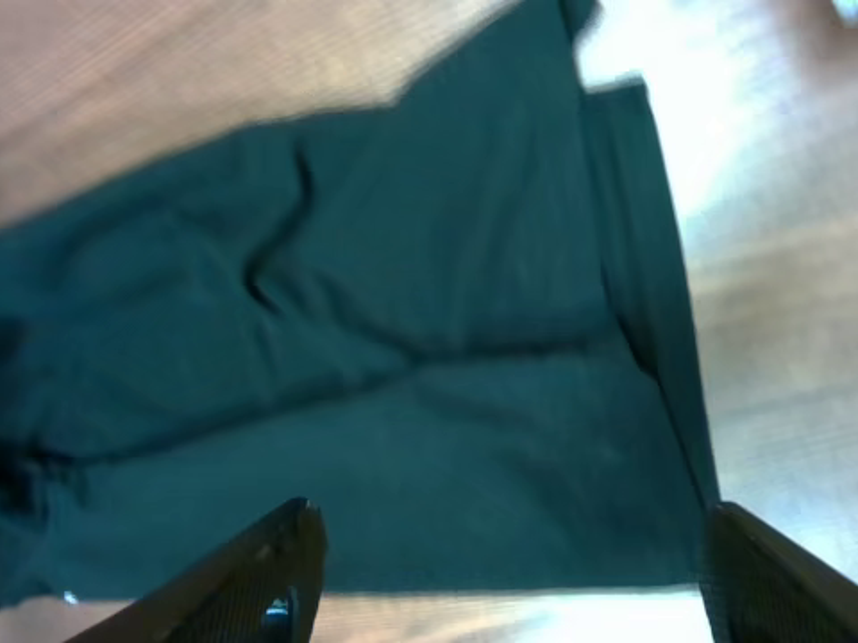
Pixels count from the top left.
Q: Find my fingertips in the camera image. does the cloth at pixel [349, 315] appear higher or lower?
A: Higher
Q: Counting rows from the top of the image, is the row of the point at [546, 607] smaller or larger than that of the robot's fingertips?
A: Larger
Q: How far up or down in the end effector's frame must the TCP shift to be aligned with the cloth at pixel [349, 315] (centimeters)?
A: Down by 6 cm
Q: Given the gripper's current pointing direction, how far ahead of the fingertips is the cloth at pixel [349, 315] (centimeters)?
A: About 22 cm
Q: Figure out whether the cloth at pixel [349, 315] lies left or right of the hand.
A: Left
